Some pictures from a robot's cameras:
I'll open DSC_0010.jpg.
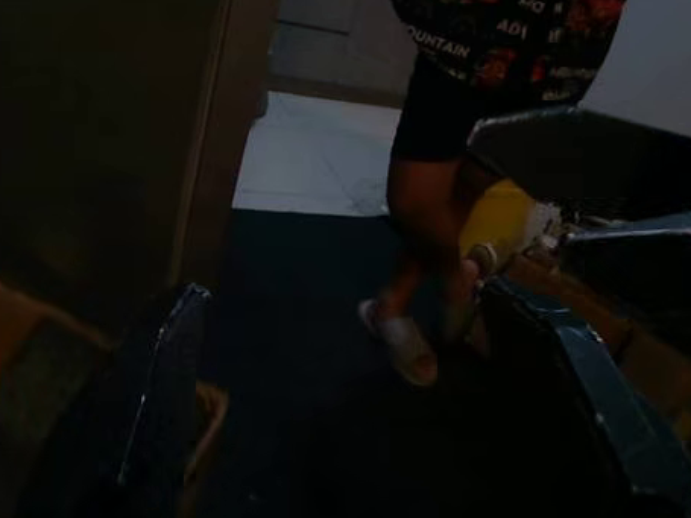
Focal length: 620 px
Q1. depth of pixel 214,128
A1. About 65.2 centimeters.

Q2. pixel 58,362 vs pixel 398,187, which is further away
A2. Pixel 398,187.

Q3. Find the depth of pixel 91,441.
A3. About 7.0 centimeters.

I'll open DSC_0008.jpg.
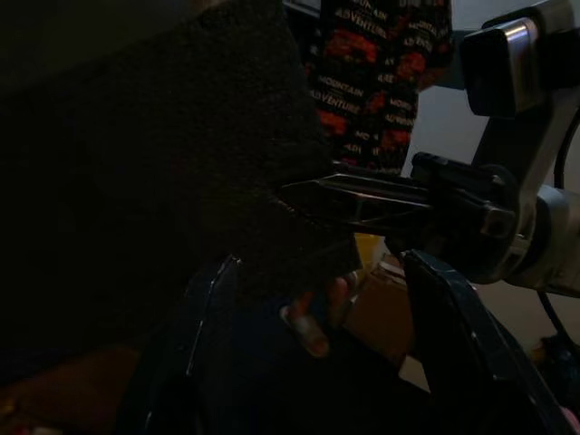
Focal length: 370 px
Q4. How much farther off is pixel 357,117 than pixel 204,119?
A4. About 79.6 centimeters.

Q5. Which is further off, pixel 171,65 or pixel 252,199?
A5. Pixel 252,199.

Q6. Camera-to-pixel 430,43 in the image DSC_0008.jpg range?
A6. About 95.8 centimeters.

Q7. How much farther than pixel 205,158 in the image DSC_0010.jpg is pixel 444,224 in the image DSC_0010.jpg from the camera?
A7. About 46.2 centimeters.

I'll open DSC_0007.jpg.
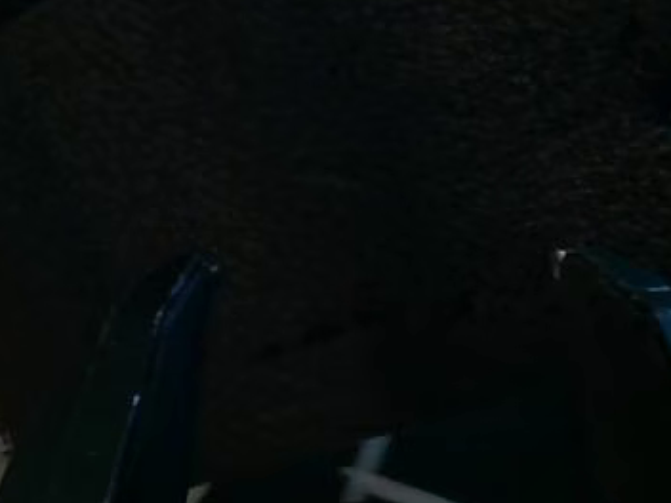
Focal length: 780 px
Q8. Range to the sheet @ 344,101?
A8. About 18.2 centimeters.

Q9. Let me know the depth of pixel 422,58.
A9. About 17.3 centimeters.

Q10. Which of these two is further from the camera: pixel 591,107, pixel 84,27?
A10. Pixel 84,27.

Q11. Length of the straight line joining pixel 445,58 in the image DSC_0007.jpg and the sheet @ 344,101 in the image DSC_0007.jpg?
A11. About 2.6 centimeters.

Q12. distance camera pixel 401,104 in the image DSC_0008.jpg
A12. About 95.0 centimeters.

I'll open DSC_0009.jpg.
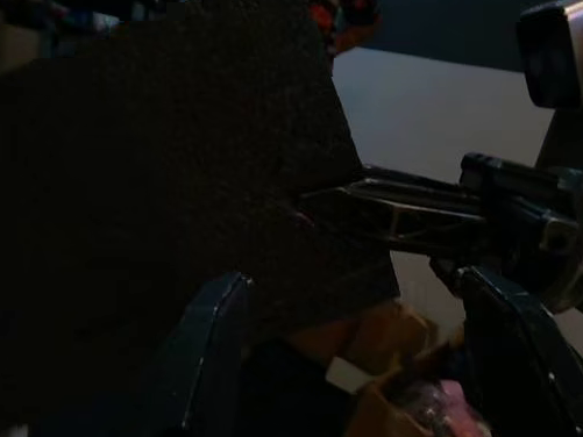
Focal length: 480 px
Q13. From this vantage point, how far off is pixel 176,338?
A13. About 8.1 centimeters.

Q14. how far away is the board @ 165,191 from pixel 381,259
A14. About 9.1 centimeters.

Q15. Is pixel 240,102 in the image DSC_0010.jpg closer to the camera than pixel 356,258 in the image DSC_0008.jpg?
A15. No.

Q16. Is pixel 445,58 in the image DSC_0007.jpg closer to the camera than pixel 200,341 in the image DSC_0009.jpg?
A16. No.

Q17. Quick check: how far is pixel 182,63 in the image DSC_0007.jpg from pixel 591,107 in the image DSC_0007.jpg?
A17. About 9.8 centimeters.

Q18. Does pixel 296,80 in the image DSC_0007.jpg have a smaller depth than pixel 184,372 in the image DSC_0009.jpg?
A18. No.

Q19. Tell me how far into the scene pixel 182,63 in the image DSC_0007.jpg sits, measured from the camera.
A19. About 19.2 centimeters.

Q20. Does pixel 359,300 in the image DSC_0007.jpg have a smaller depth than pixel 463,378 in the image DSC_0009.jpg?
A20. Yes.

